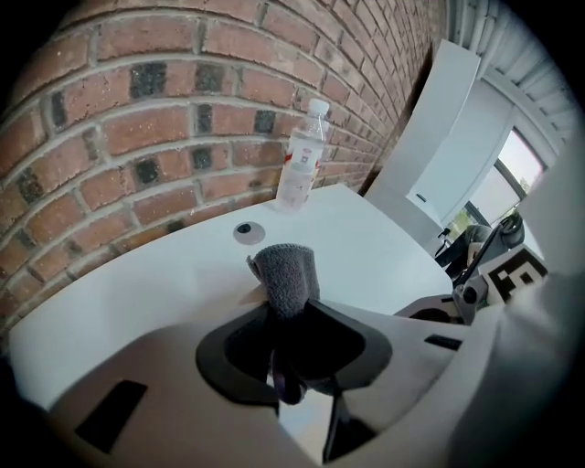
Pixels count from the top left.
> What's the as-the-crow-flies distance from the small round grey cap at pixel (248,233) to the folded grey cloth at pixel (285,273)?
6.9 in.
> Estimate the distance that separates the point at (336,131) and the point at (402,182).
28.9 in.
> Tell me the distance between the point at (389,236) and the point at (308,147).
14.4 in.
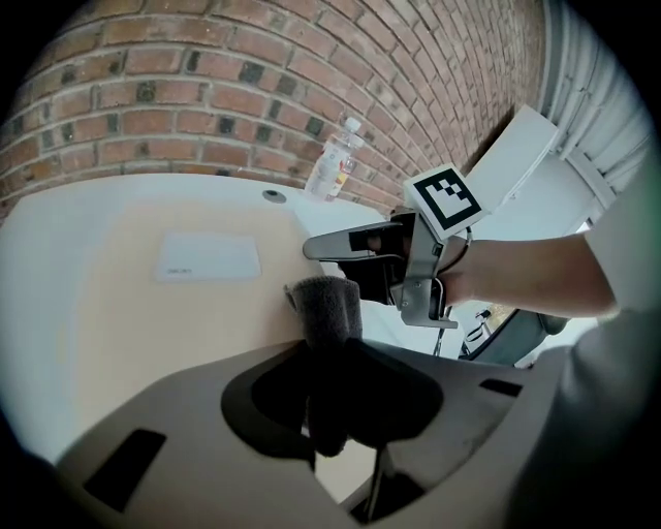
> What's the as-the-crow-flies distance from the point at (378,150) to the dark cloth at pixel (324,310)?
22.4 in.
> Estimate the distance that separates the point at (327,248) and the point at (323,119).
14.6 in.
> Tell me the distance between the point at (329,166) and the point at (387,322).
14.3 in.
